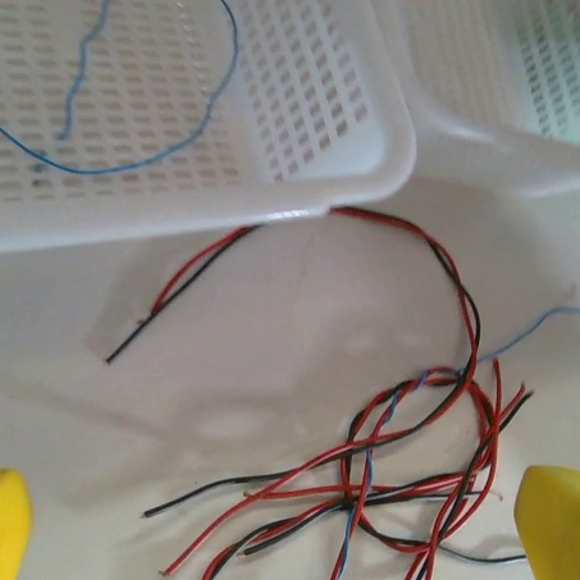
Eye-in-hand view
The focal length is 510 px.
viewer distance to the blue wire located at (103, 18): 31.0 centimeters.
